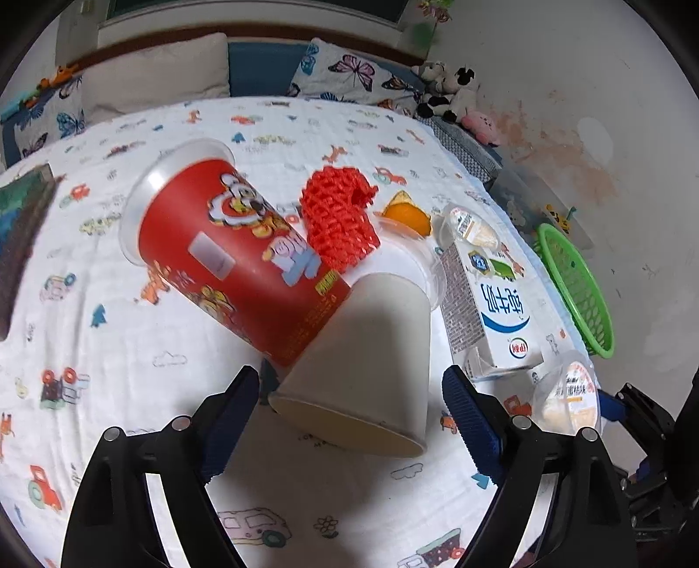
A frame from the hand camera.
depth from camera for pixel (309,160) 273 millimeters
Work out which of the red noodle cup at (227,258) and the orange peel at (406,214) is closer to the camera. the red noodle cup
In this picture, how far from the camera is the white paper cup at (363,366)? 102 millimeters
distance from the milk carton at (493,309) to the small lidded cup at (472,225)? 108 millimeters
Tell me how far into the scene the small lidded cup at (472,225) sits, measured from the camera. 242 millimeters
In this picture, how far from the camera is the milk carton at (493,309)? 173 millimeters
